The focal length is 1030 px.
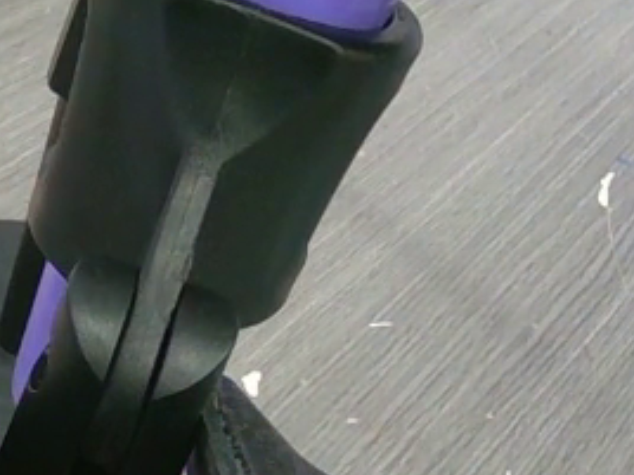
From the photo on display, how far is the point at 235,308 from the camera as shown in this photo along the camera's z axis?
5.20 inches

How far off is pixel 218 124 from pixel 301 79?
11 mm

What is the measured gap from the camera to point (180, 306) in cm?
12.5

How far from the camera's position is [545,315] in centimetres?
44.4

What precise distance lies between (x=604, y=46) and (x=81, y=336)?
1.763 ft

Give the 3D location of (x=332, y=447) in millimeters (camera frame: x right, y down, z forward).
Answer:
(4, 72, 356)

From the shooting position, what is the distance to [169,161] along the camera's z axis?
0.121 m

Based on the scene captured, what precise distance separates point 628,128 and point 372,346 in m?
0.236

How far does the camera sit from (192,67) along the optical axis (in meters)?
0.118

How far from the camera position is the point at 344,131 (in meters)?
0.127

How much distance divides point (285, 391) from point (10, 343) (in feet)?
0.344

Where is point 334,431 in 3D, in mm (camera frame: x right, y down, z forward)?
(5, 67, 361)

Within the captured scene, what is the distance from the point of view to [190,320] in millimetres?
125

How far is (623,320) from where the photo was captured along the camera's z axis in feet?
1.510

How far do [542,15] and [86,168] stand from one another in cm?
51.5

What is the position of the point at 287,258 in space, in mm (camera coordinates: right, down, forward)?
(-4, 3, 134)

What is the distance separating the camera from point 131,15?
4.71 inches

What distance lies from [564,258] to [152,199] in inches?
14.56
